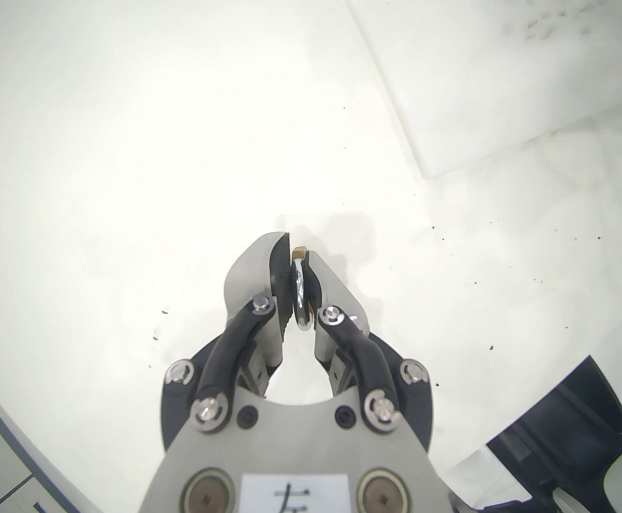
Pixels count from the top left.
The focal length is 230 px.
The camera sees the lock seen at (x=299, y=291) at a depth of 110 mm.
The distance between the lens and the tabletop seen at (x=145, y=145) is 164 mm.
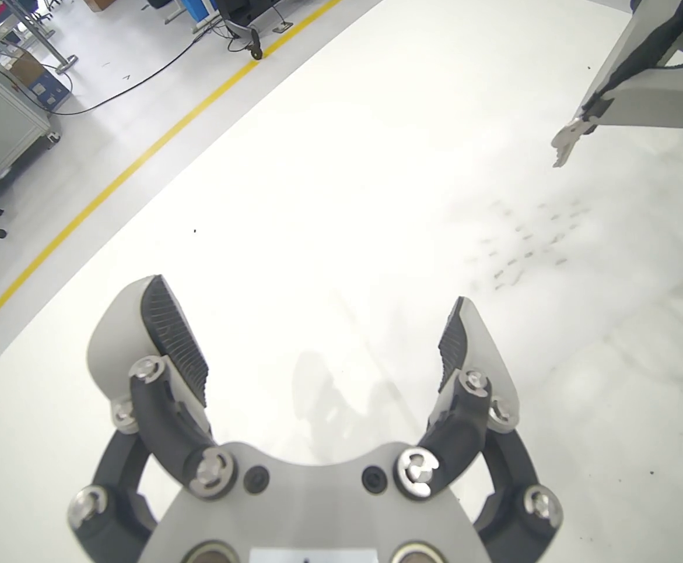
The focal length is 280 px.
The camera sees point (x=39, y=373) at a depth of 267 mm.
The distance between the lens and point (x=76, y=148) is 1871 mm.
